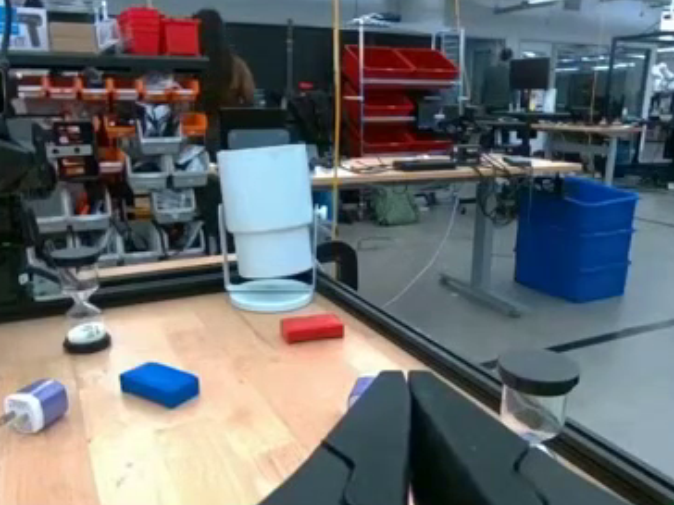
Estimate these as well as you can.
[request] How much reach is still needed along the approach axis to get level with the blue block at (154, 381), in centimetres?
[reply] 34.8cm
[request] Is the blue block at (154, 381) on the gripper's right or left side?
[reply] left
